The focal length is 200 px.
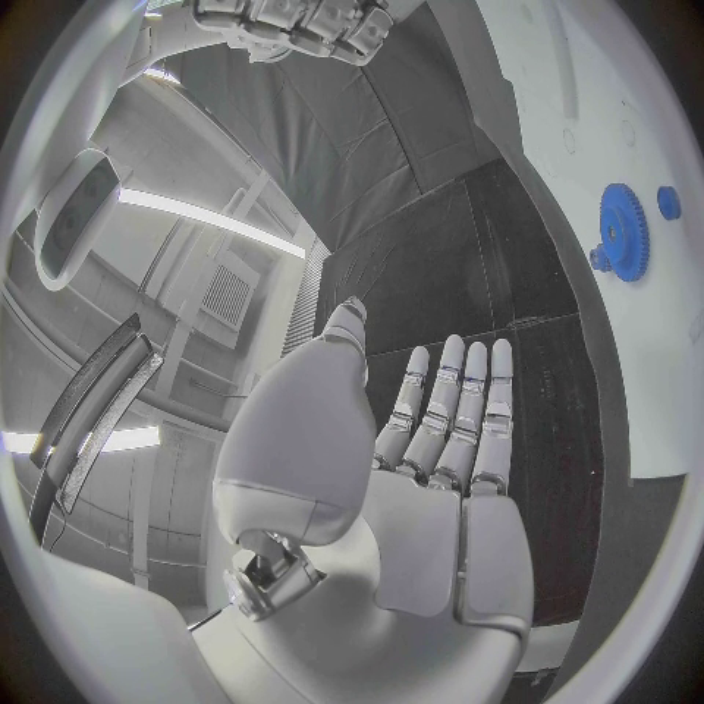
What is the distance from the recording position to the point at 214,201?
60.85 inches

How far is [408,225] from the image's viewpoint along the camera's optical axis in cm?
95.0

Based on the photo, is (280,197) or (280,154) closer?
(280,154)

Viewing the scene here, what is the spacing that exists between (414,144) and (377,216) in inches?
16.68

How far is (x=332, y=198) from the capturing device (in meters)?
1.097

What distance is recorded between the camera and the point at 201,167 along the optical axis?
134.4 cm

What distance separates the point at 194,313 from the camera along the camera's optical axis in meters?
1.360

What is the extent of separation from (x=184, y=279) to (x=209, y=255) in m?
0.295

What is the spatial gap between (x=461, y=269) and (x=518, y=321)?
0.281 m

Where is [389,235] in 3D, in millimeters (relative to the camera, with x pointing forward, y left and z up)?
(1022, -196, 526)

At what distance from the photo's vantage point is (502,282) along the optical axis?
590 mm

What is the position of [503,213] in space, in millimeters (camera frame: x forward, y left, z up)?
(607, -623, 465)

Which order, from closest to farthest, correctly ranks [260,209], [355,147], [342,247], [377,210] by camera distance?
[355,147] → [377,210] → [342,247] → [260,209]

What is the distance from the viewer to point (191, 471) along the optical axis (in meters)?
1.415

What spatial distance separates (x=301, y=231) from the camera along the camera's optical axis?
2.266 metres

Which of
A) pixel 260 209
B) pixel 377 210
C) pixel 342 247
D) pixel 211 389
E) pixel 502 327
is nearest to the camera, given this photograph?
pixel 502 327

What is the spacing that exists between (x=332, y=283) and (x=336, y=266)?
0.366ft

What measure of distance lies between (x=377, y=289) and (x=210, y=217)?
1265 millimetres

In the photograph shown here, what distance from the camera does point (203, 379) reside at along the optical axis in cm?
160.9

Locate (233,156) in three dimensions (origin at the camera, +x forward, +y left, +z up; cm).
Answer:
(158.9, 137.4, 179.9)

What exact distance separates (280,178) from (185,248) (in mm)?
1227

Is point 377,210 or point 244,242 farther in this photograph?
point 244,242

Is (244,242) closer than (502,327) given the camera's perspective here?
No
